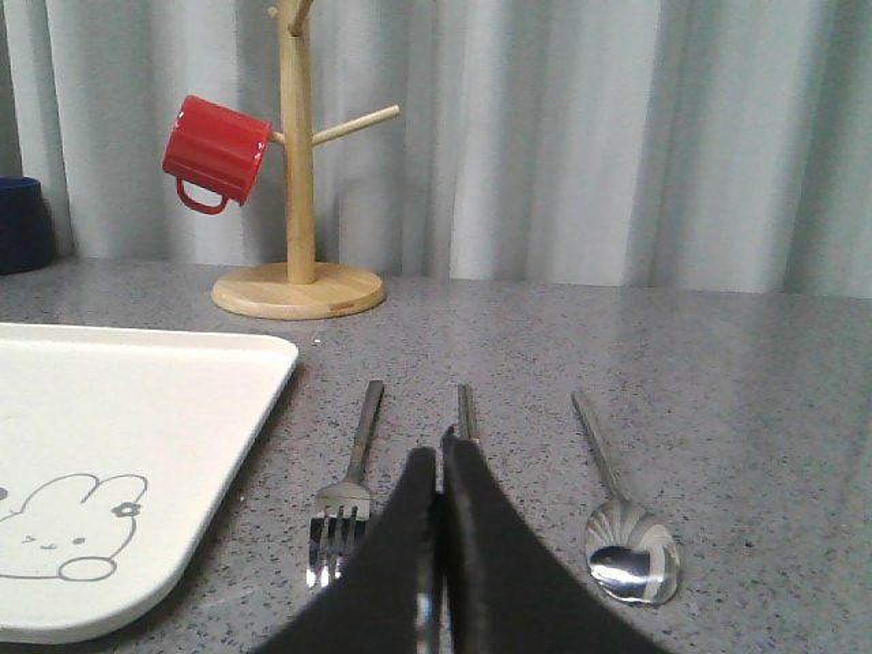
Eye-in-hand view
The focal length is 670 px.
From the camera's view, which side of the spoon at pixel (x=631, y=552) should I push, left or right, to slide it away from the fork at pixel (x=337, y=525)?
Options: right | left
left
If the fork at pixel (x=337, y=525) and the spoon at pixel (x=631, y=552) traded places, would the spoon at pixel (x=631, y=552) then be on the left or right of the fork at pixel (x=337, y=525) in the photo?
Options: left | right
left
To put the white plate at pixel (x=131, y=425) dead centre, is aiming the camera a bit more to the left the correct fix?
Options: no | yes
yes
